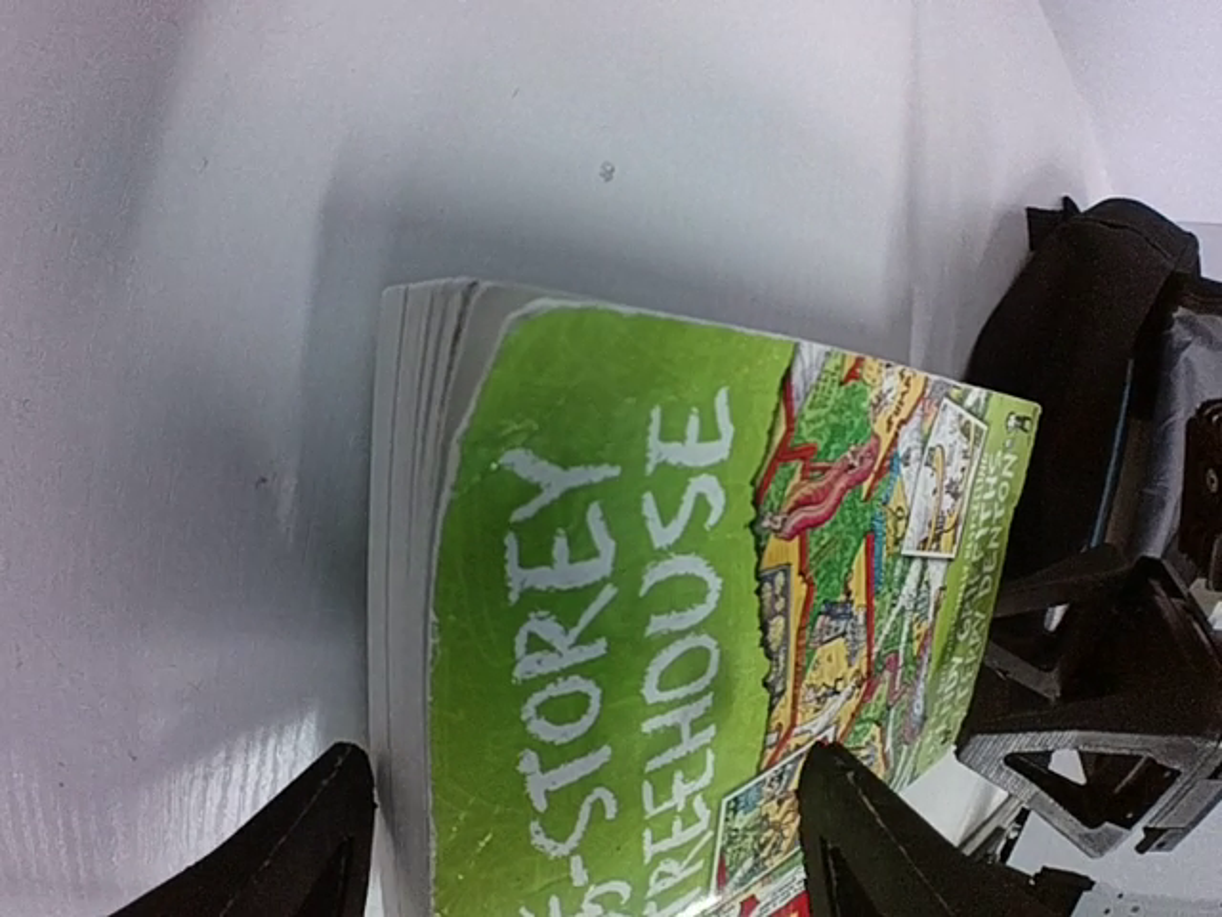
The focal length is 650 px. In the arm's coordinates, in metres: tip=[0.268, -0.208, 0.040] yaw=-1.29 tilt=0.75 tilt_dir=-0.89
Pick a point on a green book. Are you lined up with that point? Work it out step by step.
Green book: at (631, 633)
Where the gripper would land if it went straight down: (597, 775)
Offset right in the image ≈ 0.005 m
Offset up in the image ≈ 0.025 m
Image right, in the arm's axes = (cos(yaw), sin(yaw)) = (cos(-1.29), sin(-1.29)) = (0.277, -0.961)
Image up, in the arm's axes = (-sin(yaw), cos(yaw)) = (0.961, 0.277)
Move = offset right × image right + offset up × image up = 0.005 × (0.277, -0.961) + 0.025 × (0.961, 0.277) = (0.025, 0.002) m
New position = tip + move = (0.268, -0.208) + (0.025, 0.002) = (0.293, -0.206) m
Distance to move = √(0.025² + 0.002²) = 0.025 m
Lined up (within 0.02 m)? 0.025 ≥ 0.02, so no
